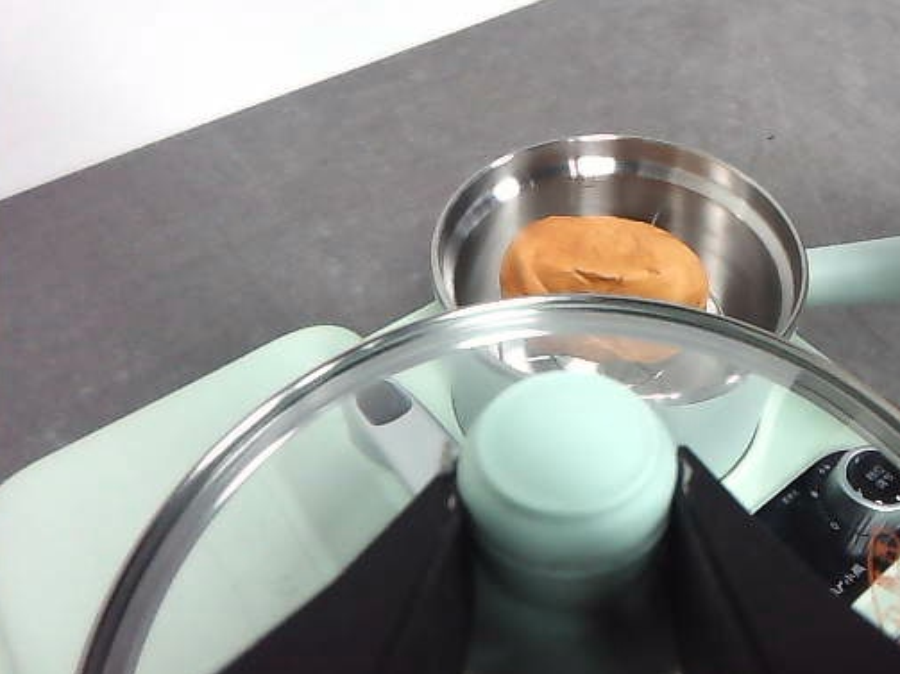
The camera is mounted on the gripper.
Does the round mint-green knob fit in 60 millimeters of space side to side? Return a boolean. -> true
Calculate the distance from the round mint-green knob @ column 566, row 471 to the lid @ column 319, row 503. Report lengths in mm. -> about 239 millimeters
